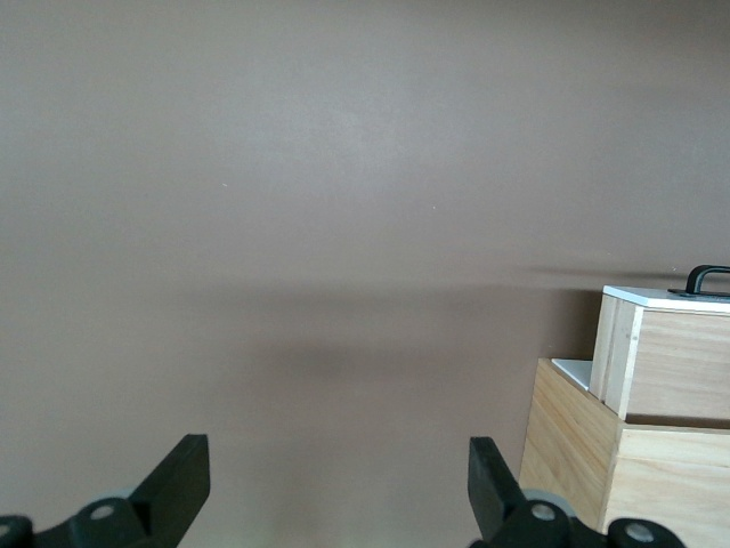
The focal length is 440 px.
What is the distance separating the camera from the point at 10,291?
0.59 meters

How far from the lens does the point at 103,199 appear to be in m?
0.57

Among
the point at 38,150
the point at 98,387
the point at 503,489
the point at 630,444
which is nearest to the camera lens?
the point at 503,489

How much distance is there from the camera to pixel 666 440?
0.44 m

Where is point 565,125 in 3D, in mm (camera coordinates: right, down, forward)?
(259, -203, 579)

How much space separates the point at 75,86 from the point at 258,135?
0.23 m

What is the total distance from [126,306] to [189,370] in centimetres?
12.3

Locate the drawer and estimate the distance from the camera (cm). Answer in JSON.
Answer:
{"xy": [673, 355], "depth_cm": 46.0}

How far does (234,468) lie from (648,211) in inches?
27.45

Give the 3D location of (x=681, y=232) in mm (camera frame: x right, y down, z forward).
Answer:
(439, -65, 615)

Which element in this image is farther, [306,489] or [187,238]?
[306,489]

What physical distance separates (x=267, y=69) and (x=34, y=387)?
0.54 metres

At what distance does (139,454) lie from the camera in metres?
0.64

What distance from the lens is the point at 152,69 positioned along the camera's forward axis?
544mm

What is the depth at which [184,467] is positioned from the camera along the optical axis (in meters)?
0.13

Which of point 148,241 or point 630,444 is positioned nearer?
point 630,444

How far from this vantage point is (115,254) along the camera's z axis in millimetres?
586

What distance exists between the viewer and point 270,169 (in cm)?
57.3
